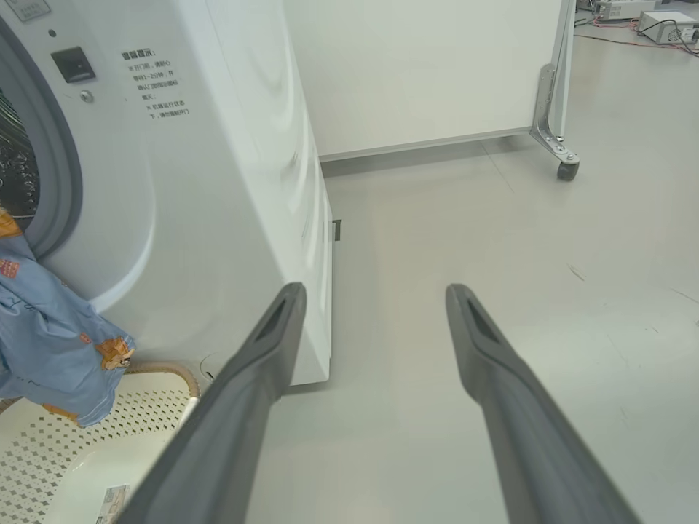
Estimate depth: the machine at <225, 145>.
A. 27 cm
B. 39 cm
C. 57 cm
A. 27 cm
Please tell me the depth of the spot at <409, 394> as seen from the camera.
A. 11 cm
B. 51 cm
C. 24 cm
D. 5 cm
B. 51 cm
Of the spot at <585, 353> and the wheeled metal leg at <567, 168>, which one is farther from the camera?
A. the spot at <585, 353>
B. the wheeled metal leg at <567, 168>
B. the wheeled metal leg at <567, 168>
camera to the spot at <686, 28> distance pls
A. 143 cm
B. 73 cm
A. 143 cm
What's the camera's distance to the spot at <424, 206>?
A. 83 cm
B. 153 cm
A. 83 cm
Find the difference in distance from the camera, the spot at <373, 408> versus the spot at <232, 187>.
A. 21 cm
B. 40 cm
A. 21 cm
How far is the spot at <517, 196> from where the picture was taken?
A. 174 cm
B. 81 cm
B. 81 cm
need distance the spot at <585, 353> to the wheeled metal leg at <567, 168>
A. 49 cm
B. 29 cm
A. 49 cm
